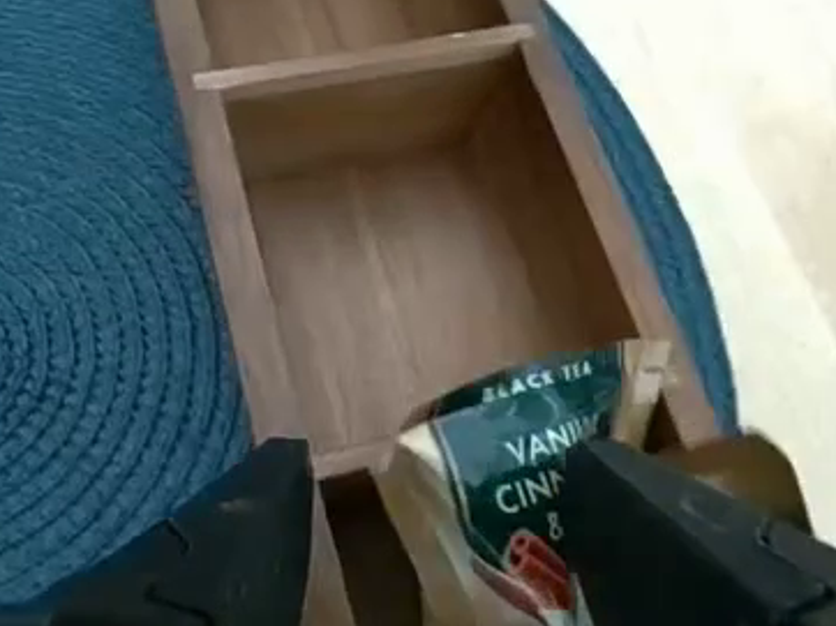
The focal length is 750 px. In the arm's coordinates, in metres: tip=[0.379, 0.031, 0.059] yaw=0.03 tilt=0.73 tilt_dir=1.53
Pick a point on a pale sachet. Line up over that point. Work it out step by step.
Pale sachet: pixel (532, 513)
Where the gripper would land: (440, 458)
Offset right in the picture ≈ 0.013 m
Offset up in the picture ≈ -0.007 m
Picture right, in the arm's axes = (cos(yaw), sin(yaw)) = (cos(0.03), sin(0.03)) = (1.000, 0.030)
Picture up, in the arm's axes = (-sin(yaw), cos(yaw)) = (-0.030, 1.000)
Move = offset right · picture right + offset up · picture up = 0.013 · (1.000, 0.030) + (-0.007) · (-0.030, 1.000) = (0.013, -0.007) m
Target = tip + move = (0.379, 0.031) + (0.013, -0.007) = (0.392, 0.024) m
Distance to move = √(0.013² + (-0.007)²) = 0.015 m
Already lined up (within 0.02 m)? 0.015 < 0.02, so yes
